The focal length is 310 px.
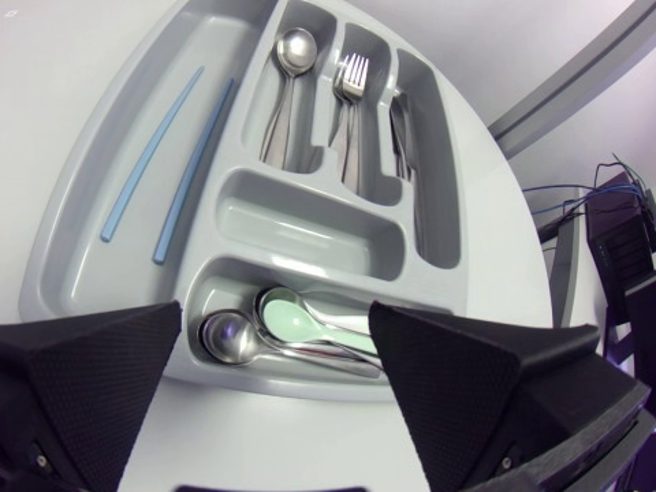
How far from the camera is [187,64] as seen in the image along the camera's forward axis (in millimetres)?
225

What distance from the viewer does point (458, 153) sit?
10.75 inches

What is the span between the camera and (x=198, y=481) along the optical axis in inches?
5.35

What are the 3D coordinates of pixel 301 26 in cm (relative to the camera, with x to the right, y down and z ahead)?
(-2.0, -23.5, 27.4)

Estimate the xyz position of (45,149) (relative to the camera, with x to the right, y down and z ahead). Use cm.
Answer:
(-19.9, -6.8, 14.6)

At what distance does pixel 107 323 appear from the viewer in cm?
5.5

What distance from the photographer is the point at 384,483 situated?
18.9 centimetres

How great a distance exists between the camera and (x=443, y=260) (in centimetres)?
24.7

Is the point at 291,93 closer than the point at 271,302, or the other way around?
the point at 271,302

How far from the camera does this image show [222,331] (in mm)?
151

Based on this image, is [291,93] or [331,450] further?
[291,93]

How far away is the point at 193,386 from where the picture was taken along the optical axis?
0.156m

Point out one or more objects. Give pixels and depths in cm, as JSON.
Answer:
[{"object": "fork", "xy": [350, 82], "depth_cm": 29.9}, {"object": "spoons", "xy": [305, 335], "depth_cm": 18.3}]

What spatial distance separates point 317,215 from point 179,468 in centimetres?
18.5

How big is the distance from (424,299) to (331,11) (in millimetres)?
298

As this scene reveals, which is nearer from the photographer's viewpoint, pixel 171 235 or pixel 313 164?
pixel 171 235

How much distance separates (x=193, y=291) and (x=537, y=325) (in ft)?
1.422

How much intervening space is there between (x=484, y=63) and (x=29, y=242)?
2.686 feet
